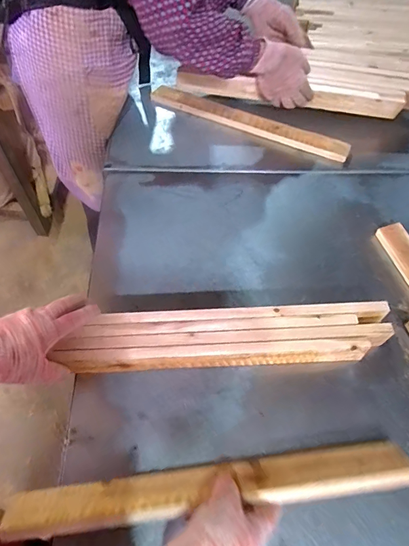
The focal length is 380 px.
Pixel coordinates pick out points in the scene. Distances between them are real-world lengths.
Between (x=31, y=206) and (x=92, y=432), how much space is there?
1229 mm

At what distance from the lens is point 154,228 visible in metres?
0.737

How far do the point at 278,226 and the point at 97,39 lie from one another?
493mm

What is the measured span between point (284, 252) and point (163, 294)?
0.778ft

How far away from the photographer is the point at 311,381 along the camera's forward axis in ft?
1.930

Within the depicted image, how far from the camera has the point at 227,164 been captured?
84.2 centimetres

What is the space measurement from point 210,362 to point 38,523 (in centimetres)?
28.4

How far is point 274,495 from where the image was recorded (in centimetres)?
45.5

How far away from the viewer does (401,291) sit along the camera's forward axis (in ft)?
2.173

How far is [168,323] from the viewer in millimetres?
567

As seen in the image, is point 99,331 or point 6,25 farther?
point 6,25

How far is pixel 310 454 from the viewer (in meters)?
0.504

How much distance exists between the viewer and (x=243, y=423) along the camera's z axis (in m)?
0.553

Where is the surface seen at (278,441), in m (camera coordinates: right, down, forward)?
(0.105, 0.241, 0.545)

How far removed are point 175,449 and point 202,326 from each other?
171 mm

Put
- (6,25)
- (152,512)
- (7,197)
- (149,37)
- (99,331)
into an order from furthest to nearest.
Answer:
1. (7,197)
2. (6,25)
3. (149,37)
4. (99,331)
5. (152,512)

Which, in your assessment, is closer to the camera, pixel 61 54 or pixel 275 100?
pixel 61 54

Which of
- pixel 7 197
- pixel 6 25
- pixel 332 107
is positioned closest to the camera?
pixel 6 25

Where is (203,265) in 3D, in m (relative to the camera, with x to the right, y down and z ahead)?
(-0.002, -0.014, 0.685)

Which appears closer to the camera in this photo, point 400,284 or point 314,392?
point 314,392

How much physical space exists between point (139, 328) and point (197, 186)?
356 millimetres

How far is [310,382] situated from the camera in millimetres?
588

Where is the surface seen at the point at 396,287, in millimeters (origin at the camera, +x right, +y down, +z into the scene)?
(336, 26, 668)
